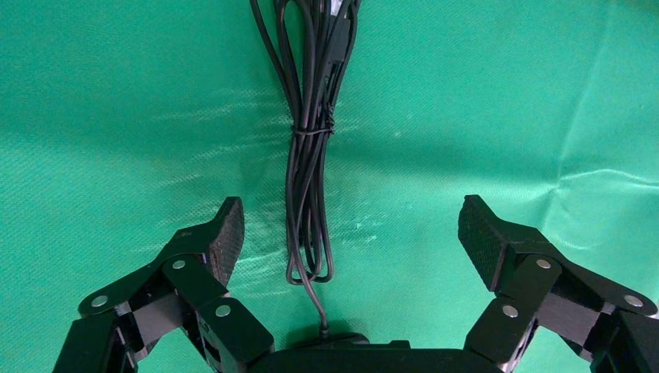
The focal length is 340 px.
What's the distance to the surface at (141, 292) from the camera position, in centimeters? 9.1cm
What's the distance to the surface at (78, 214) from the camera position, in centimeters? 12.1cm
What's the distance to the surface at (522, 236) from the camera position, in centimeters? 11.5cm
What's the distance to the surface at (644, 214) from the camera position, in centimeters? 22.5cm
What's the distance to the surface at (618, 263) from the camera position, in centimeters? 23.2cm
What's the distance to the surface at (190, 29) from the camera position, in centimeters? 11.8cm
